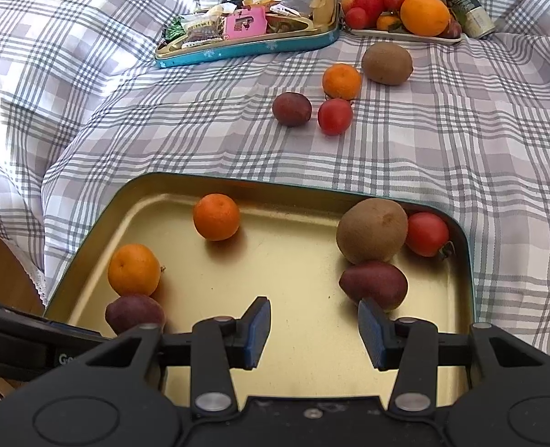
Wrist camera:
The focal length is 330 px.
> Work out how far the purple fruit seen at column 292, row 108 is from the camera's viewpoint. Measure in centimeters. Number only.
31.8
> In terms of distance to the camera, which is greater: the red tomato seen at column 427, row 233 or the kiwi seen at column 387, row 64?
kiwi
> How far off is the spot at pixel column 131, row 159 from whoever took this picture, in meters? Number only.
0.366
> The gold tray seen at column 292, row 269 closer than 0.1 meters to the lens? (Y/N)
N
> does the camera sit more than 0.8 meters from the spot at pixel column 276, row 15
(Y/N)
N
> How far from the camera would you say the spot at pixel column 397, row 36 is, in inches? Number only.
16.7
